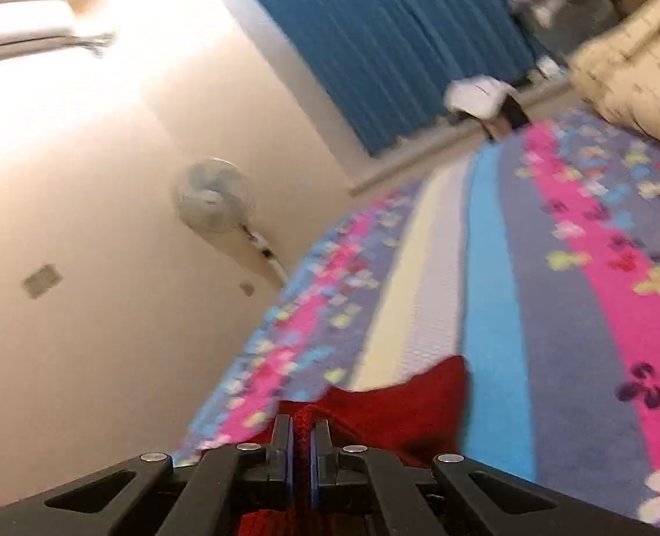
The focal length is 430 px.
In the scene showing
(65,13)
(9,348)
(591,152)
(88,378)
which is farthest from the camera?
(65,13)

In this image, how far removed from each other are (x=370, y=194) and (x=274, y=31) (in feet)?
4.421

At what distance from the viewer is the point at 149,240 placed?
2.113 metres

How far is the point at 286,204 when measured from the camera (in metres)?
2.551

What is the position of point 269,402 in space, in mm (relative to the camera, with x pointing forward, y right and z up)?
(836, -120, -266)

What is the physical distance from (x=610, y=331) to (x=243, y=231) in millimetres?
2276

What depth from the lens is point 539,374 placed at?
0.479 m

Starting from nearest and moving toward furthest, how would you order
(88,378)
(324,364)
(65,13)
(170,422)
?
(324,364) < (88,378) < (170,422) < (65,13)

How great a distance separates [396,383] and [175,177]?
2.204 meters

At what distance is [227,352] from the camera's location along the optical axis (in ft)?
7.324

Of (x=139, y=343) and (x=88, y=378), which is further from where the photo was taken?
(x=139, y=343)

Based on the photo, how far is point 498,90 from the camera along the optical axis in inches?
78.03

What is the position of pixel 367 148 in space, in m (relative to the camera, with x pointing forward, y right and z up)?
(2.966, 0.263, 0.837)

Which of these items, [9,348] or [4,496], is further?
[9,348]

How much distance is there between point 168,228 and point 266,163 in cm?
67.5

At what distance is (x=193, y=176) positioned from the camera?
7.435 feet

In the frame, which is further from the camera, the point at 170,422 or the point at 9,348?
the point at 170,422

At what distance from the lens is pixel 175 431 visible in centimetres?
175.5

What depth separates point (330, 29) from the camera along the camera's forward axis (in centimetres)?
263.3

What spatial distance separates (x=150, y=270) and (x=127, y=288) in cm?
19.3

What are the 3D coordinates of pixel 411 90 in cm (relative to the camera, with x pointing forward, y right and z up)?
(267.4, 53.9, 117.6)

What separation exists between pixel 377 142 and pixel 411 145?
15.89 inches

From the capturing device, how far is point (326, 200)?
98.51 inches
